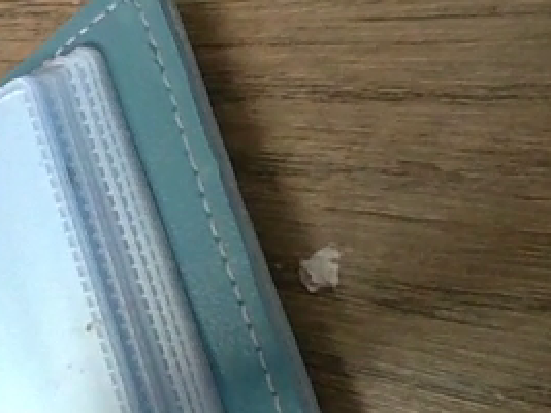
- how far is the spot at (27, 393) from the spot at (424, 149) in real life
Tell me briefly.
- About 6.2cm, straight-line.
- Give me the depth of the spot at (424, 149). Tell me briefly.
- The camera is 9.7cm from the spot at (424, 149).
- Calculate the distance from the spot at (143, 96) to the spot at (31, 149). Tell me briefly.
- Somewhere around 1.7cm.
